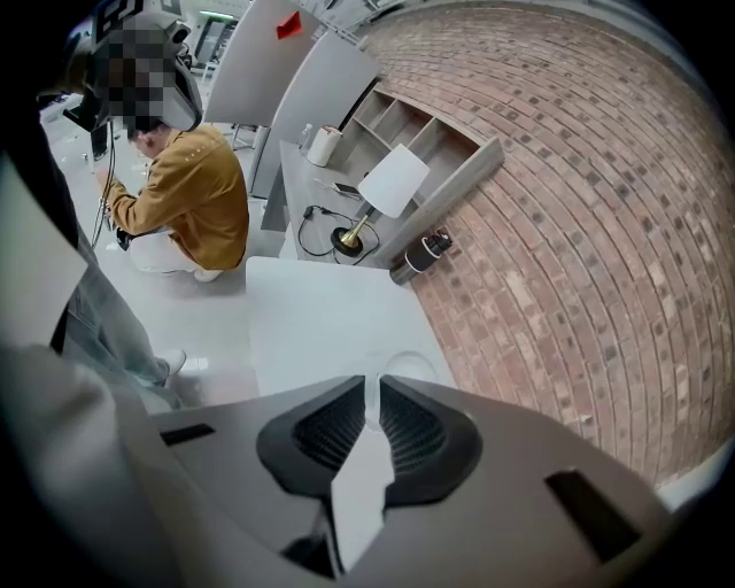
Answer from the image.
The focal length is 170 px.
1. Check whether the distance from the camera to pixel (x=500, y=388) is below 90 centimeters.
yes
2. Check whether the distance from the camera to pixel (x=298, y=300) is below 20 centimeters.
no
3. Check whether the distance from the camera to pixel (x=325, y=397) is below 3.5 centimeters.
no
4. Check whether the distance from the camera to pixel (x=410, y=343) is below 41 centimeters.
no
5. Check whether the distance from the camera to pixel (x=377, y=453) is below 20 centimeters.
no
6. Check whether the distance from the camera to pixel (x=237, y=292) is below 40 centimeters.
no
